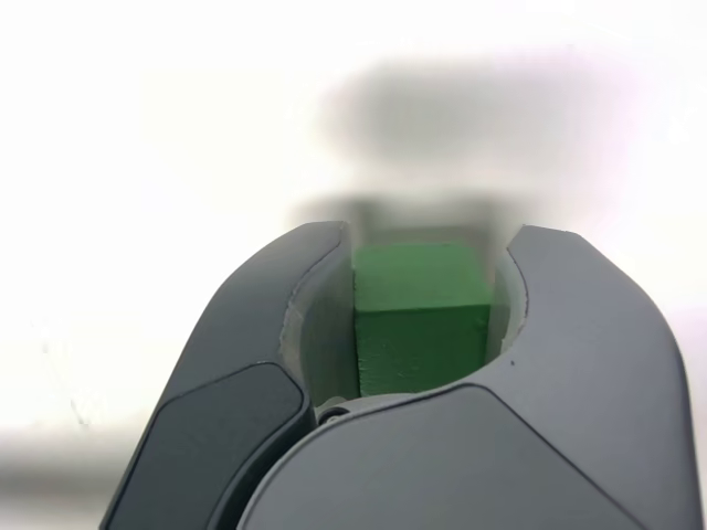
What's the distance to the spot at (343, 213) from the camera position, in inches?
7.5 in
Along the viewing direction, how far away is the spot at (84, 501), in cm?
28.5 cm
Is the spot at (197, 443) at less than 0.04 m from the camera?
no
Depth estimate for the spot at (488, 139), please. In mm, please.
175 mm
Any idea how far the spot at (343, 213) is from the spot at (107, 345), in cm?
14.4 cm
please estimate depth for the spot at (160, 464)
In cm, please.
6.2 cm
